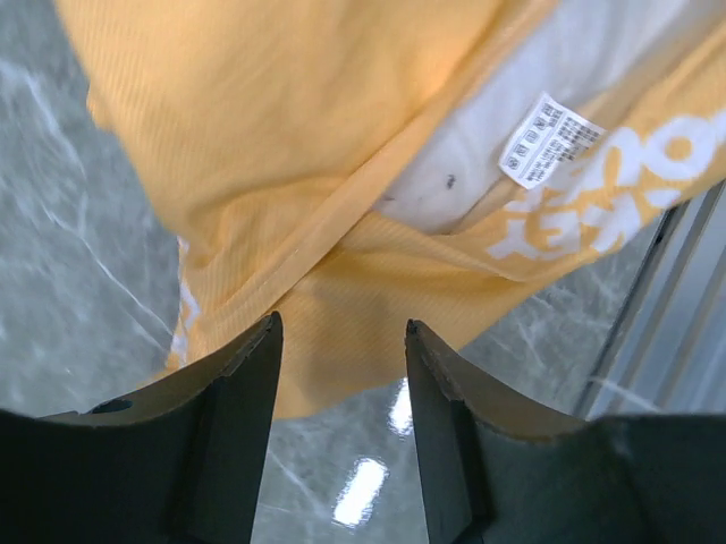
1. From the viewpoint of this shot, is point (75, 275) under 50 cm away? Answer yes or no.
yes
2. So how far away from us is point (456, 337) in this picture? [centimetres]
19.7
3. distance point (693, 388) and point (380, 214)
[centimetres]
28.7
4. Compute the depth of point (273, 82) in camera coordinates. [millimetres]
169
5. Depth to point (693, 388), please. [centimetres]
31.4
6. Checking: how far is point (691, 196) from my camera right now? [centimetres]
18.2
